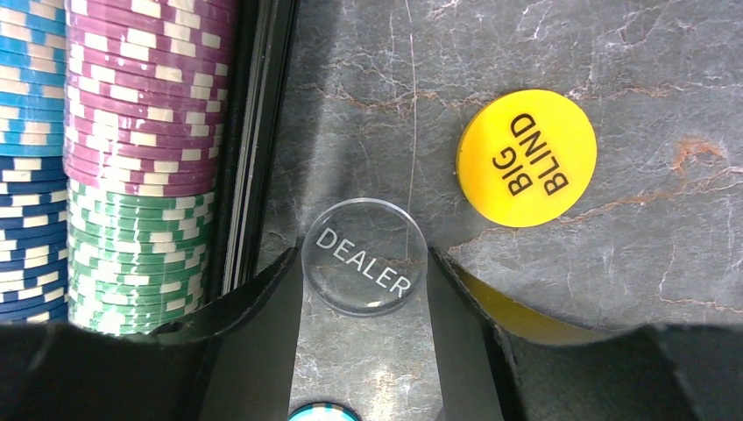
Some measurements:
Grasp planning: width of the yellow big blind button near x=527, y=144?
50 mm
